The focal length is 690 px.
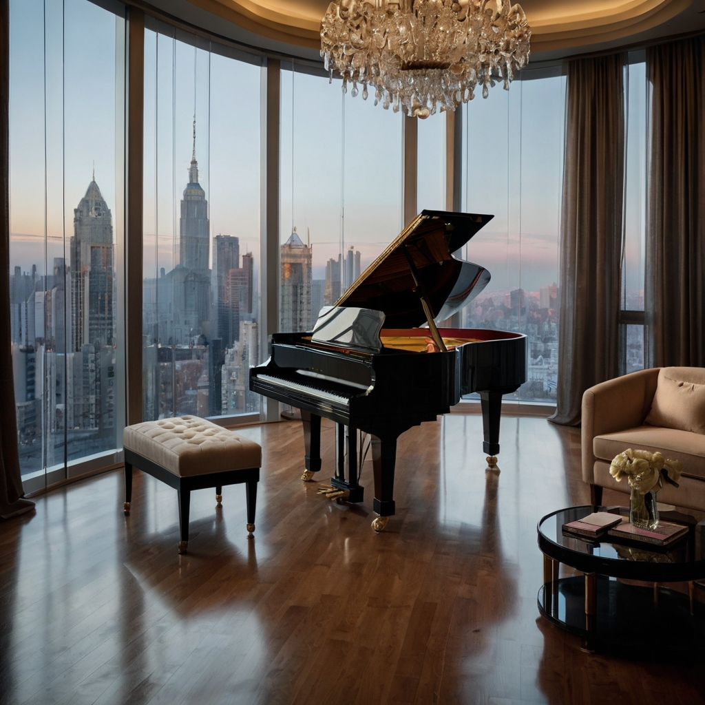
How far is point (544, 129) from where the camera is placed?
696 cm

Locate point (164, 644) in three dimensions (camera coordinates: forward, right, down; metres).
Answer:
(2.52, -0.69, 1.07)

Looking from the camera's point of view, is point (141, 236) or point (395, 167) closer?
point (141, 236)

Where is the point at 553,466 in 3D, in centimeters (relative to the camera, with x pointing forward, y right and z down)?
(520, 152, 86)

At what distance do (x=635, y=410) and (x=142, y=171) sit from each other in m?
4.00

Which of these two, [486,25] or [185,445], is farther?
[486,25]

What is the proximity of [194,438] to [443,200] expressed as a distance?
453cm

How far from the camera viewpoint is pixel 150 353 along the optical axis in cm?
562

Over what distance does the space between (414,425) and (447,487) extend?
1.12 meters

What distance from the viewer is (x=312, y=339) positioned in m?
4.52

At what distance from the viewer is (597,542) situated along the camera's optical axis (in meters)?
2.67

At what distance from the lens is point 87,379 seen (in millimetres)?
4965

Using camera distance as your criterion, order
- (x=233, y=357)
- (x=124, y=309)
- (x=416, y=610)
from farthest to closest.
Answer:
(x=233, y=357)
(x=124, y=309)
(x=416, y=610)

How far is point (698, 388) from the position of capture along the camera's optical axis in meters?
4.05

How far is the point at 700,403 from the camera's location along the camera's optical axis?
3977 mm

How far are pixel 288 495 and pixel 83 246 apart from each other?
2.30 metres

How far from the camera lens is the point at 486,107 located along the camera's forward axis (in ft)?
23.3

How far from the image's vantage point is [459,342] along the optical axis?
5160mm

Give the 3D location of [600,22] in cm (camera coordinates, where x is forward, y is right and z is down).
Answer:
(627, 225, -301)

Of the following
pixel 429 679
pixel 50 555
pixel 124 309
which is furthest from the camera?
pixel 124 309

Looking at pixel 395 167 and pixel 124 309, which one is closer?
pixel 124 309

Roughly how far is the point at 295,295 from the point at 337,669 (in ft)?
15.7

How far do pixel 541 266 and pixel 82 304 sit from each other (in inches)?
176
